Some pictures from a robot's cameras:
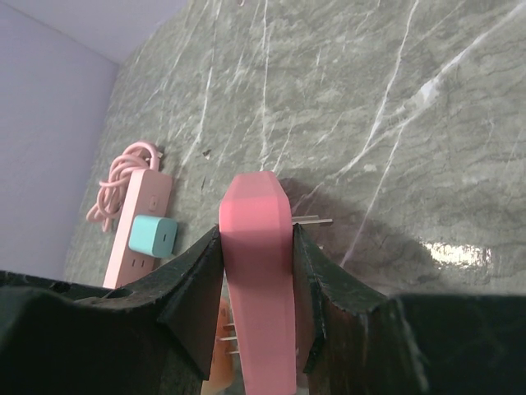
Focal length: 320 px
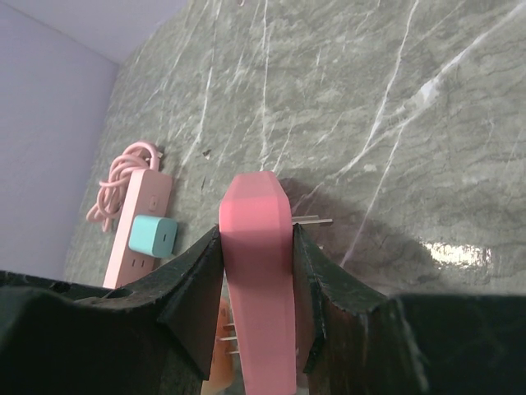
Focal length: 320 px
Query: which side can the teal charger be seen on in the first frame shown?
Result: left
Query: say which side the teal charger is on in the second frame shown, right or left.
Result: left
